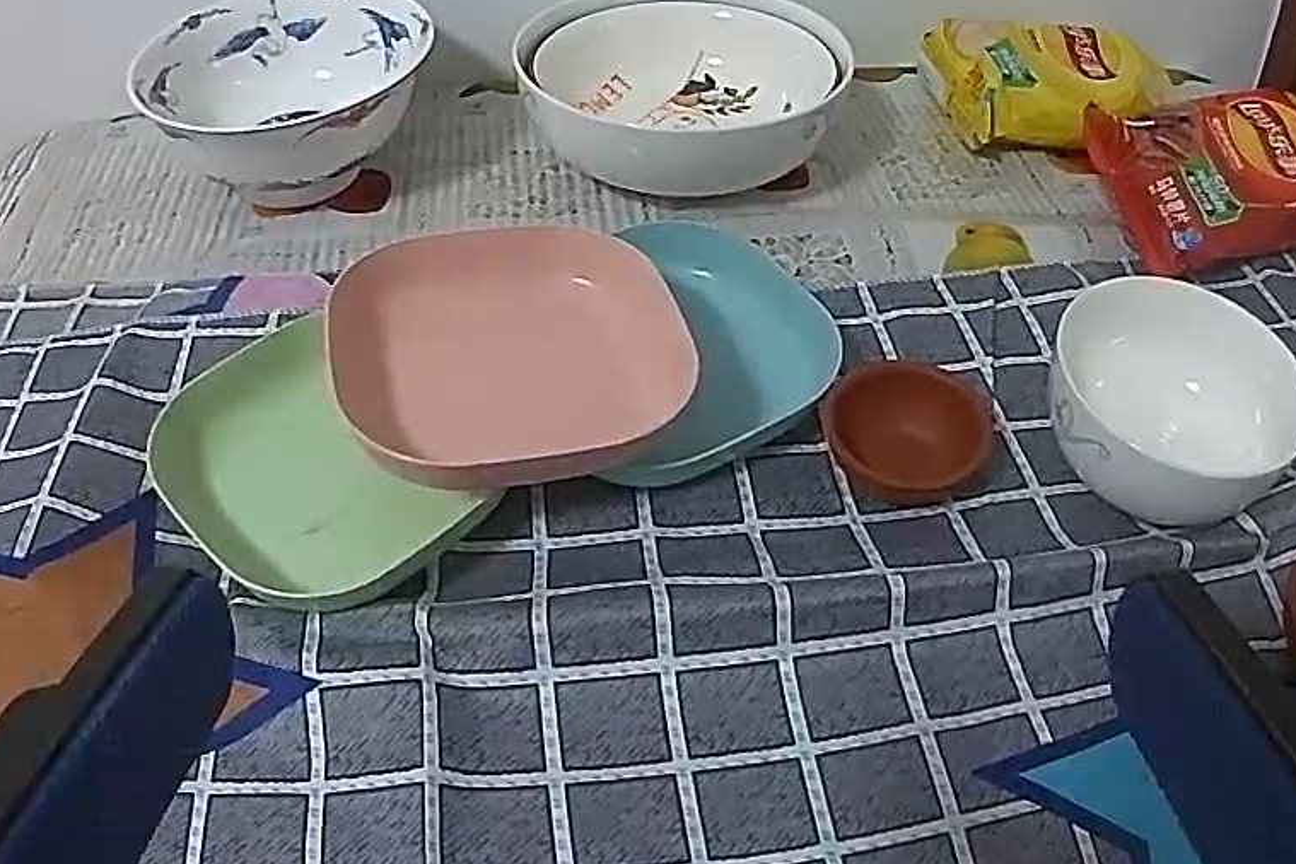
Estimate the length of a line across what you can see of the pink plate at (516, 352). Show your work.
Actual span ≈ 14.6 cm
Edges: (330, 375), (690, 335)
Span in pixels = sqrt((690 - 330)^2 + (375 - 335)^2) = 362 px
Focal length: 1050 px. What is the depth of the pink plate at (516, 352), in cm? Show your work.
Depth = focal length * actual span / span in pixels = 1050 * 14.6 / 362 = 42.3 cm
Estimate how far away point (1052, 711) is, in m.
0.348
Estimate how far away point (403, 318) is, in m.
0.452
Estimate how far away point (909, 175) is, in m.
0.628
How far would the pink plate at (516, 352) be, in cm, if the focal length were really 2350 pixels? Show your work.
Depth = focal length * actual span / span in pixels = 2350 * 14.6 / 362 = 94.8 cm
